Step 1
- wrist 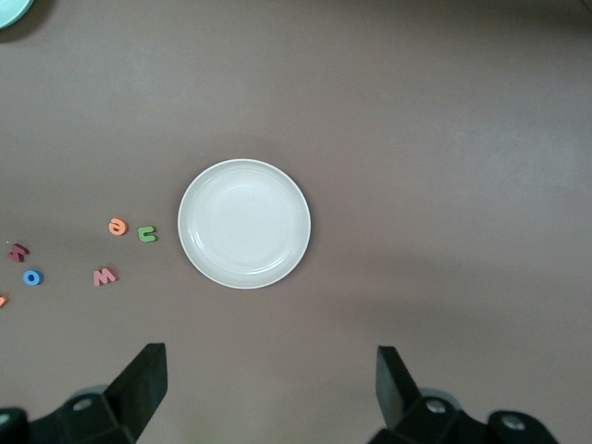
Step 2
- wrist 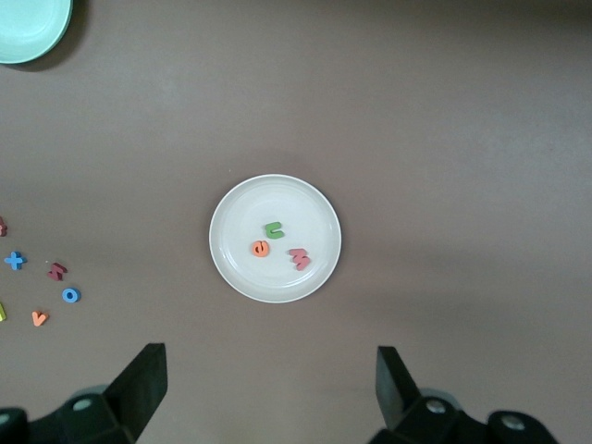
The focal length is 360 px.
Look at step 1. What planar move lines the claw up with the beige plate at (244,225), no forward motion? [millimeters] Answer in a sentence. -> The in-plane displacement between the gripper axis and the beige plate at (244,225) amounts to 68 mm to the left and 11 mm up.
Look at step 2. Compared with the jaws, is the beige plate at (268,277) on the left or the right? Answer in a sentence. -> To reach the beige plate at (268,277), the hand has to go left.
